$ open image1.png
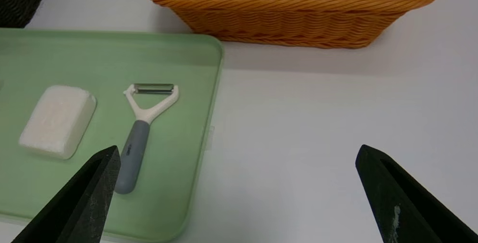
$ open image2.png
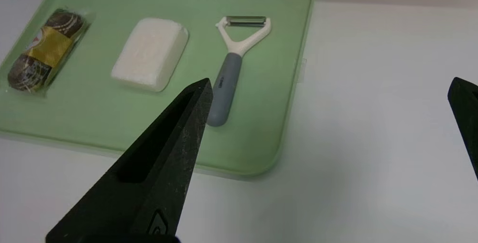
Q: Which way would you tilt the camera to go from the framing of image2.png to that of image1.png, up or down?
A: up
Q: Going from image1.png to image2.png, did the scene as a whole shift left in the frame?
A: no
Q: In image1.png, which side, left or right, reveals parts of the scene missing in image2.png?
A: right
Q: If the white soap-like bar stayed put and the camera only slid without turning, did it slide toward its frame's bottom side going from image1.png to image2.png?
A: yes
